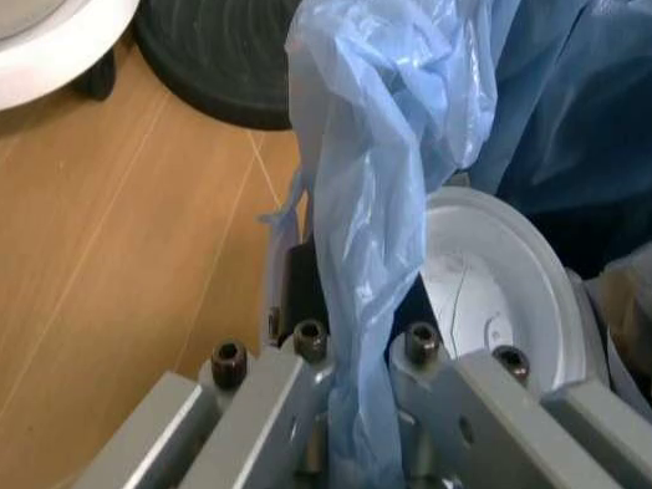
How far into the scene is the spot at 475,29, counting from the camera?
10.8 centimeters

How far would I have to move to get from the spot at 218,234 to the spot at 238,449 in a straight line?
45.7 centimeters

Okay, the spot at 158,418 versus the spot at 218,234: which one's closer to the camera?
the spot at 158,418

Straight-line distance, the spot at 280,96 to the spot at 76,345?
33.9 centimeters

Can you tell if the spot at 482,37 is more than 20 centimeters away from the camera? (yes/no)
no

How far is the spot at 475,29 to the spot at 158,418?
10.4 centimeters

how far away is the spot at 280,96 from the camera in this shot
55.3 centimeters

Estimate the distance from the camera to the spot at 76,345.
42.1 centimeters

